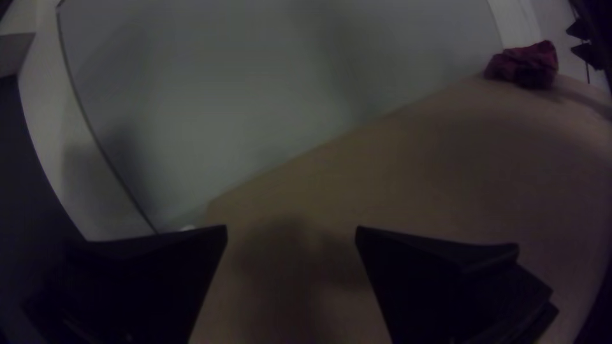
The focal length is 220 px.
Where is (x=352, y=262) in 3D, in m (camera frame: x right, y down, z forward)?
(0.061, 0.086, 0.201)

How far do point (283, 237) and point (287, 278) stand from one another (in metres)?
0.069

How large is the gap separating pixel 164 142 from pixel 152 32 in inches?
14.70

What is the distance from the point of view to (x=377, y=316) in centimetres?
14.0

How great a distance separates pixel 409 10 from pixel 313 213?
0.758 metres

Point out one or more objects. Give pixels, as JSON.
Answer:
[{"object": "distant red cloth", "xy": [525, 65]}]

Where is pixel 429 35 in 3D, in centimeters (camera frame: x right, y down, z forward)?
(50.0, -50.8, 55.2)

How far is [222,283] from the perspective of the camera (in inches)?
9.77

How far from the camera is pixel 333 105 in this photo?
2.100 ft

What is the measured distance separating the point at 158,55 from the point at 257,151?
0.456 meters

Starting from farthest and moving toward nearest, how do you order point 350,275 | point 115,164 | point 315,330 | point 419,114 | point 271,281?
1. point 115,164
2. point 419,114
3. point 271,281
4. point 350,275
5. point 315,330

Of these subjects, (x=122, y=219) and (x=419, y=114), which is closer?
(x=419, y=114)

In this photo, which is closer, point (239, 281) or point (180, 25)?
point (239, 281)

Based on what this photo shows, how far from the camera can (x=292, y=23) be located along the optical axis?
0.524 metres

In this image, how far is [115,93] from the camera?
538 mm

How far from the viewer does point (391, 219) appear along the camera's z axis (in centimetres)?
22.2

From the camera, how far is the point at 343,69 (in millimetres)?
595

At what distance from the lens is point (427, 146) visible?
297 mm
